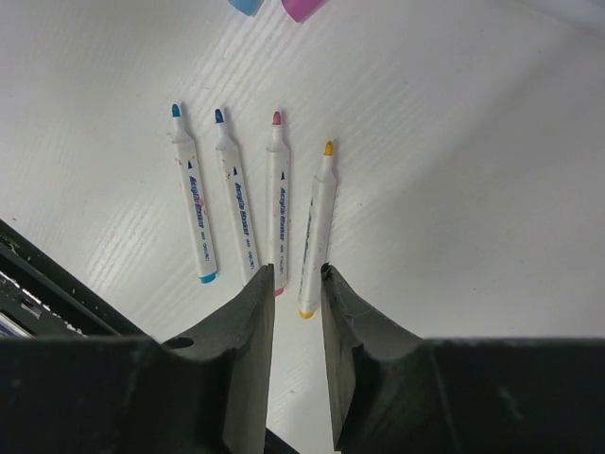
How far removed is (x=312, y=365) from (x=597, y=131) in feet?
0.699

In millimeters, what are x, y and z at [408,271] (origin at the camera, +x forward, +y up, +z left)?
(214, -25, -62)

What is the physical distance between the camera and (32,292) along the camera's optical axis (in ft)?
0.983

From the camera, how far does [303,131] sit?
19.3 cm

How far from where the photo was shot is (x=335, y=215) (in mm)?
210

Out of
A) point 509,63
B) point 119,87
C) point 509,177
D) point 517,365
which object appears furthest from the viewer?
point 119,87

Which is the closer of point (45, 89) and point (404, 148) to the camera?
point (404, 148)

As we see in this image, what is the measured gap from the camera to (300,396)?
0.918 feet

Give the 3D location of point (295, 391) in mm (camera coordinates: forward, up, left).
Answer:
(278, -123, 5)

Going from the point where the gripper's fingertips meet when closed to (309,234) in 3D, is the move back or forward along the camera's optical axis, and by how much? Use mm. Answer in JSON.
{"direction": "forward", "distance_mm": 61}

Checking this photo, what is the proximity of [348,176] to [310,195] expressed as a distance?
0.95 inches

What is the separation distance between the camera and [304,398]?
0.915ft

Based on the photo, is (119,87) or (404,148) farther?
(119,87)

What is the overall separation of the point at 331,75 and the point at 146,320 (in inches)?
8.74

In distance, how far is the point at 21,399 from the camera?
32 mm

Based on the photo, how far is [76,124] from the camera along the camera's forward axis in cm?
22.2

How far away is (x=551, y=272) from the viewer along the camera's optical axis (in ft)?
0.641

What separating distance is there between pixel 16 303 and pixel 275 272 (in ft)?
0.790

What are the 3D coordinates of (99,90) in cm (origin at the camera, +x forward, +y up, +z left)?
(20.9, 7.9, 11.6)

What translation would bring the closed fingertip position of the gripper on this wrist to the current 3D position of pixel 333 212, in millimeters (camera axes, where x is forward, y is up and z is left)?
(60, 26, -19)

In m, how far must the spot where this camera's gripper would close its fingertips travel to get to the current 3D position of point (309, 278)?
0.073

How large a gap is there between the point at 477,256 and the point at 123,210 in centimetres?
21.9

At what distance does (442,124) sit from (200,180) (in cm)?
13.5

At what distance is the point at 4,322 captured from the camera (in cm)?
32.0

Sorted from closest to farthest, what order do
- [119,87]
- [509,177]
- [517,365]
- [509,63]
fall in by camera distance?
[517,365]
[509,63]
[509,177]
[119,87]

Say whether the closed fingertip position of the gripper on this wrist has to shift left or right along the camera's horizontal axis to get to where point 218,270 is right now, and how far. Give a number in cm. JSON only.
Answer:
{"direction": "left", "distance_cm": 5.4}

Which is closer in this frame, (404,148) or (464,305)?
(404,148)
